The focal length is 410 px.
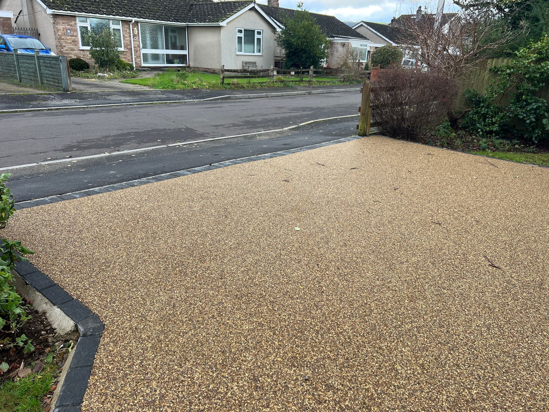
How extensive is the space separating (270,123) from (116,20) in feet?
59.7

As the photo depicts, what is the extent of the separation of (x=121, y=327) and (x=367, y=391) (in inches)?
66.0

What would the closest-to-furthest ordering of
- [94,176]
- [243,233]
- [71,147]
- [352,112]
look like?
[243,233]
[94,176]
[71,147]
[352,112]

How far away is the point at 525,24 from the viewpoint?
10.0 m

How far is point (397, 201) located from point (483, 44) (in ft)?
22.6

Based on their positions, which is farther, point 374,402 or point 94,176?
point 94,176

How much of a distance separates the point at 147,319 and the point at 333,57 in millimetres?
36667

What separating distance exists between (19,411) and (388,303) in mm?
2484

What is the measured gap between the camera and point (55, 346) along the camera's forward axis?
2.71 metres

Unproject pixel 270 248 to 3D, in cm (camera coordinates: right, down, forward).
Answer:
(-4, 42, 407)

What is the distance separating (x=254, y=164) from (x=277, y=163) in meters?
0.42

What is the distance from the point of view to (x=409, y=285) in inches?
136

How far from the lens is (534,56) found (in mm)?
8219

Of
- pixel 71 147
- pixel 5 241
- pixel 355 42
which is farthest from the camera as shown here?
pixel 355 42

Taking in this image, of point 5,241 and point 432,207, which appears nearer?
point 5,241

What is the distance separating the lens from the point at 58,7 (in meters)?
22.5

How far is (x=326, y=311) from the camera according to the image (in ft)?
10.1

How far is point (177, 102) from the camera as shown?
16.3 m

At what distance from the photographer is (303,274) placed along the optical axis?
3.59 meters

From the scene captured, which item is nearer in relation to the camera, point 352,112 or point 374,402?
point 374,402

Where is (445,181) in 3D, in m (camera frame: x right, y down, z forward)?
(2.70, -0.39, 6.50)

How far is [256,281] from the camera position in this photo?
11.4 ft

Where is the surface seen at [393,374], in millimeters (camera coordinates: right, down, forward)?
(724, 1018, 2490)
